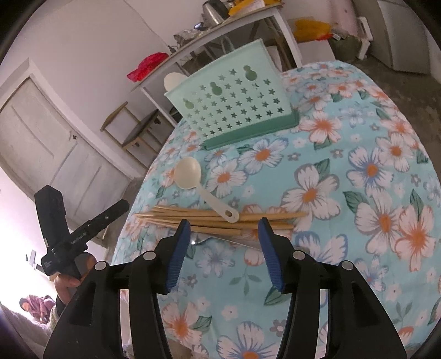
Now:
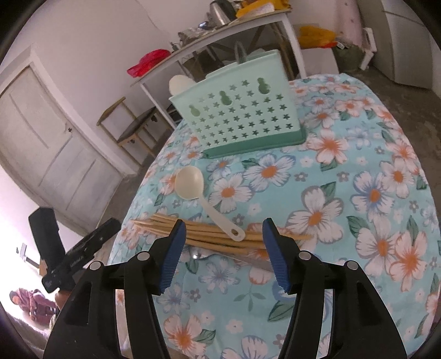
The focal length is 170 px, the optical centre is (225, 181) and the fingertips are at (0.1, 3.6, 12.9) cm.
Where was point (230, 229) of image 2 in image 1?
[224, 211]
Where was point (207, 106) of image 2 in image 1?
[200, 97]
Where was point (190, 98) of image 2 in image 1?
[183, 92]
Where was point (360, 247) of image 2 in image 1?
[360, 222]
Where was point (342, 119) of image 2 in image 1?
[334, 100]
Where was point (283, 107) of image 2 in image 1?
[272, 91]
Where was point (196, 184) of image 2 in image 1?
[193, 173]
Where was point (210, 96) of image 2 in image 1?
[202, 88]
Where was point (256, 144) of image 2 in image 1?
[250, 132]
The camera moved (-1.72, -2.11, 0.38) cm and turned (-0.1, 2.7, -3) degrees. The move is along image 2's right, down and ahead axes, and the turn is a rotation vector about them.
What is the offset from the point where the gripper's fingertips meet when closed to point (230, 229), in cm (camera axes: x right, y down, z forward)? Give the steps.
Match in image 1: (224, 211)
Lens distortion: small
With the camera's turn undone = (224, 211) rotated by (0.1, -2.7, 3) degrees = (214, 210)
Parallax in y = 210 - 229 = -19 px
Pixels from centre = 210 - 181 = 29 px
Depth = (focal length × move down - pixels from centre × move ahead) / parallax = (170 × (-2.11) - 29 × 0.38) / (-19) = (-358.7 - 11.02) / (-19) = -369.72 / (-19) = 19.5 cm
Right of the camera ≈ 0.6 cm
Down from the camera ≈ 5.7 cm
Offset = (right, down, depth) - fingertips = (0.6, 5.7, 19.5) - (0.1, 3.6, 12.9) = (0.5, 2.1, 6.6) cm
If I closed now, would that point be between the fingertips? no
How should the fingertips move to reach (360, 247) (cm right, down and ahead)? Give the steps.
Match in image 1: (360, 222)
Lens distortion: too large to triangulate
Estimated depth ≈ 12.2 cm
Right of the camera ≈ 13.8 cm
Down from the camera ≈ 6.7 cm
Offset = (right, down, depth) - fingertips = (13.8, 6.7, 12.2) - (0.1, 3.6, 12.9) = (13.7, 3.1, -0.7) cm
If I closed now, would that point be between the fingertips? no
